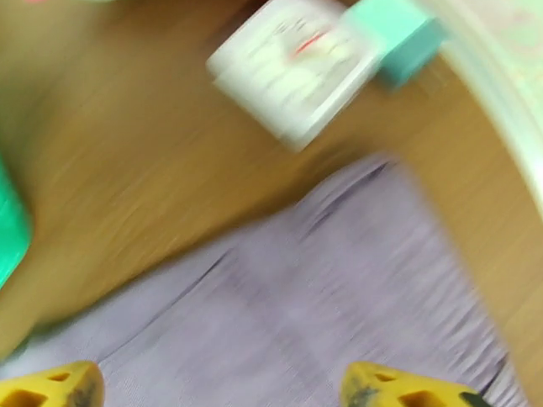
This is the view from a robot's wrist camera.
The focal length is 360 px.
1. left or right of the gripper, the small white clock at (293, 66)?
right
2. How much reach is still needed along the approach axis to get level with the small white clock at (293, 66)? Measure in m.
0.109 m
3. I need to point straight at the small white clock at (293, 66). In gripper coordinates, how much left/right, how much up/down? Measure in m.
right: 0.026 m, up: 0.068 m
